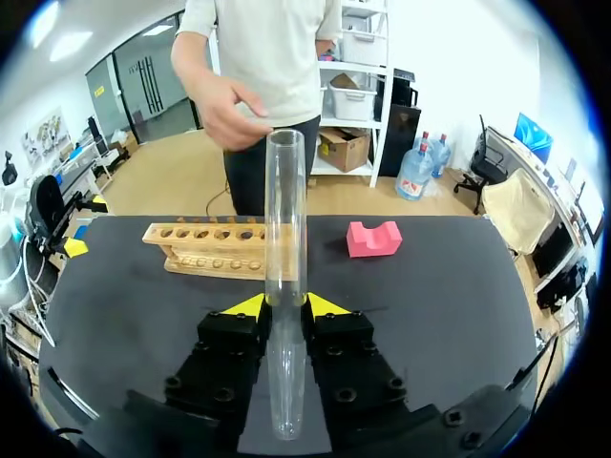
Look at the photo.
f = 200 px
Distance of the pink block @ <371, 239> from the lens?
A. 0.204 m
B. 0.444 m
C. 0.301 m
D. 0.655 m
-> C
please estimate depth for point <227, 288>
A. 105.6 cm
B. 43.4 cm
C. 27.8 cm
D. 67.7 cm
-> C
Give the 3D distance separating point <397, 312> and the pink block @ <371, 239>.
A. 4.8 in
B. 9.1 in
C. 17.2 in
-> A
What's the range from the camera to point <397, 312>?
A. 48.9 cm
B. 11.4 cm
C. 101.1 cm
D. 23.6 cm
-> D
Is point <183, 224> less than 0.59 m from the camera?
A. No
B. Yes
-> B
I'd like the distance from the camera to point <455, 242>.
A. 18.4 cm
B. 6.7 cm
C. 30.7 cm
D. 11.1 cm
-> C
